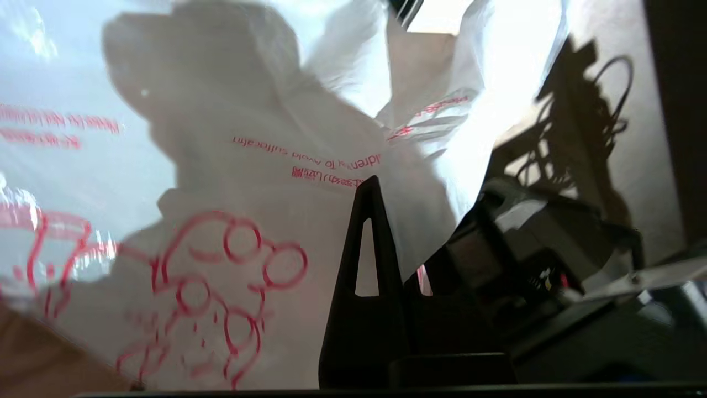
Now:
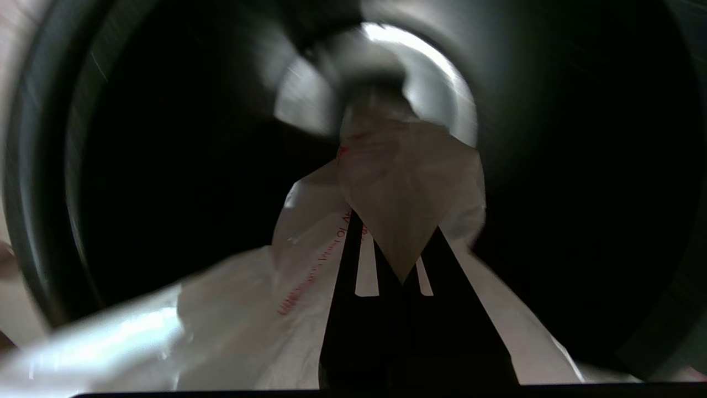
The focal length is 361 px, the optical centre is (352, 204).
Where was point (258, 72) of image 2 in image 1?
out of view
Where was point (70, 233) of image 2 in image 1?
out of view
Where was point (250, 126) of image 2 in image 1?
out of view
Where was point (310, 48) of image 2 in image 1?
out of view
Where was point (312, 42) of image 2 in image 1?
out of view
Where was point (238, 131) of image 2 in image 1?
out of view
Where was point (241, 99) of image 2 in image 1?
out of view
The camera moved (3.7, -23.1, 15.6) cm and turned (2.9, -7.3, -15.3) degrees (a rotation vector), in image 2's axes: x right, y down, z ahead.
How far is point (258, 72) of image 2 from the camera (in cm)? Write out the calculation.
Same point in image 1: out of view, so can't triangulate
Depth by eye ~ 22.7 cm
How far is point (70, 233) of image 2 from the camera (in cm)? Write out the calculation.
Same point in image 1: out of view, so can't triangulate
Depth by eye ~ 17.0 cm
